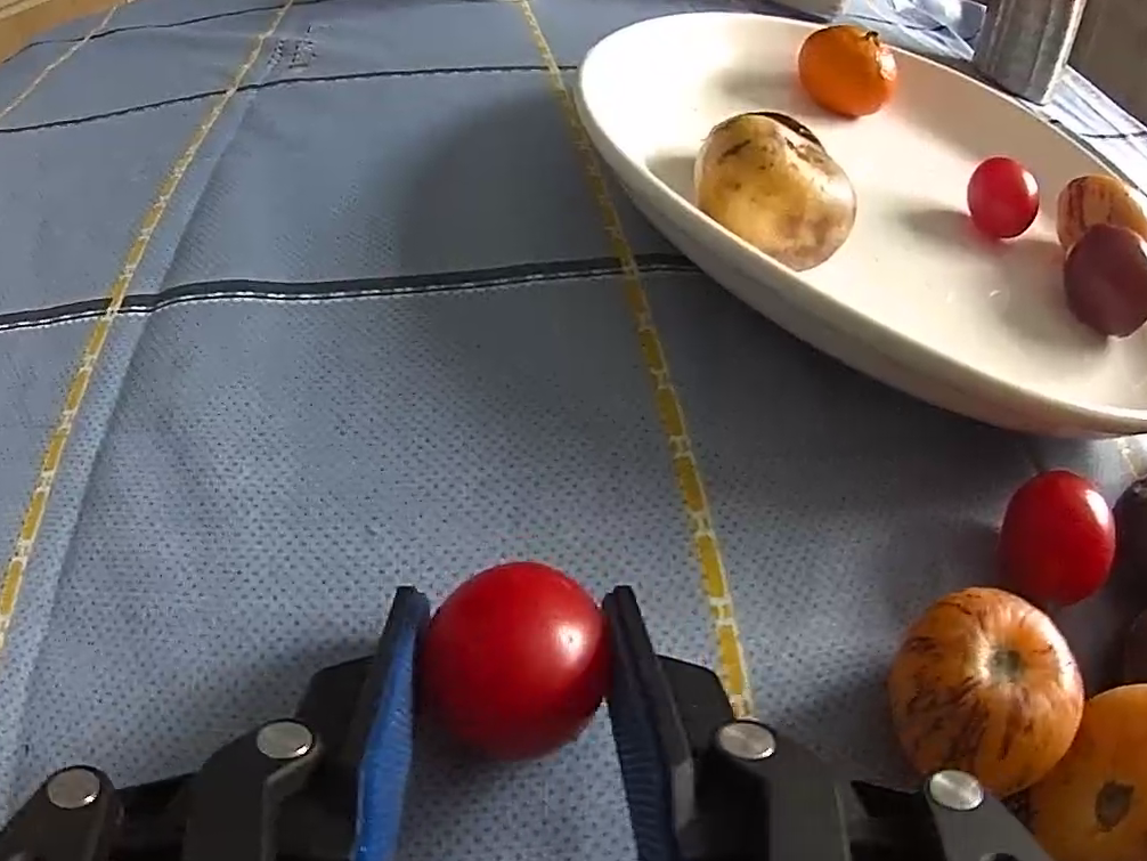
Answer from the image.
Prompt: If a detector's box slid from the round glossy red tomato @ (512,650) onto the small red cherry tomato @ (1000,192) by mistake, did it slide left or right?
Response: right

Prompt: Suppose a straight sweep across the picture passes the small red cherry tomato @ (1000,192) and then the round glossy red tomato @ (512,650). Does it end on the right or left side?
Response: left

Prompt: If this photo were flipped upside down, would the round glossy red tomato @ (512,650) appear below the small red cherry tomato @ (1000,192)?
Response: no

